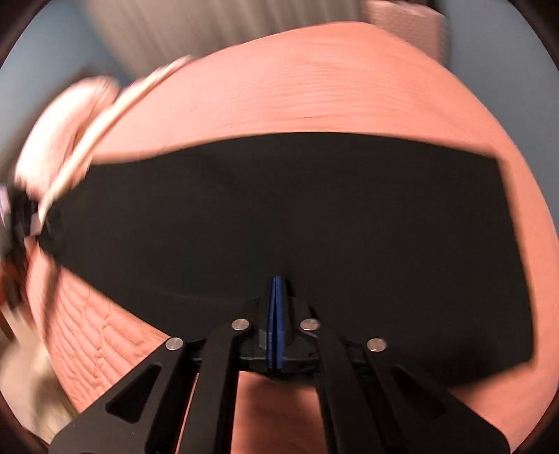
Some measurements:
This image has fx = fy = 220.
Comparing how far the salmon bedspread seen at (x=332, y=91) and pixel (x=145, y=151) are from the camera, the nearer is the salmon bedspread seen at (x=332, y=91).
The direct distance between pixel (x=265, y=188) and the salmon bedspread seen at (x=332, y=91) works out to 0.21 m.
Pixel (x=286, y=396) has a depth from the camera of 0.10 m.
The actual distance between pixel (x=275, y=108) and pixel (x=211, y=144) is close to 0.10 m.
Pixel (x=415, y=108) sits 0.19 m from the camera.
